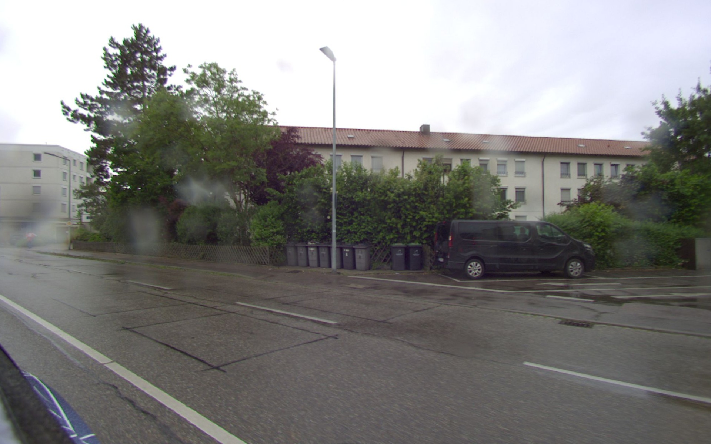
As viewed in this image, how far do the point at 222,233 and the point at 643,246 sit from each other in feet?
62.3

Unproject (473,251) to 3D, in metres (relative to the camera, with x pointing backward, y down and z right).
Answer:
(-12.11, 0.98, 4.05)

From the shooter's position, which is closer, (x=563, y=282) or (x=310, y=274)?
(x=563, y=282)

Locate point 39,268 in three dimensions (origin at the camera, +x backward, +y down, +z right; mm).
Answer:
(-16893, 2126, -14217)

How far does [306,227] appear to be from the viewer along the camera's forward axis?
16.7m

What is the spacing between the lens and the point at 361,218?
17916 millimetres

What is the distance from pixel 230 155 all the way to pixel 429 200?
9.71m

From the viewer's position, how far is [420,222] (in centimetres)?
1481

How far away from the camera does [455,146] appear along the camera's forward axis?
116 feet

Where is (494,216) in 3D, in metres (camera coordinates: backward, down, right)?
(-14.53, -0.17, 5.70)

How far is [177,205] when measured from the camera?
21740 mm

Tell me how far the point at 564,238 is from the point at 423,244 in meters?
4.97

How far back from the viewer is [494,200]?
1541 cm

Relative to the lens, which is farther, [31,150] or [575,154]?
[31,150]

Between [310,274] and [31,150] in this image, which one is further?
[31,150]

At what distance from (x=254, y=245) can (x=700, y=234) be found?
752 inches

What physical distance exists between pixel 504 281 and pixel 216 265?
1256 cm

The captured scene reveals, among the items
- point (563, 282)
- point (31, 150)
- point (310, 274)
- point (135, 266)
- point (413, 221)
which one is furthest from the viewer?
point (31, 150)

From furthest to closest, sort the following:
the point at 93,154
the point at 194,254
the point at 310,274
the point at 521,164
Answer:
the point at 521,164
the point at 93,154
the point at 194,254
the point at 310,274

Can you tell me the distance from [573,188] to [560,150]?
391 cm

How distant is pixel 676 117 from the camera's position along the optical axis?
19068 mm

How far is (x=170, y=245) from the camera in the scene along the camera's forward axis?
858 inches

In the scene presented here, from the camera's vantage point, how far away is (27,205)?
2475 inches
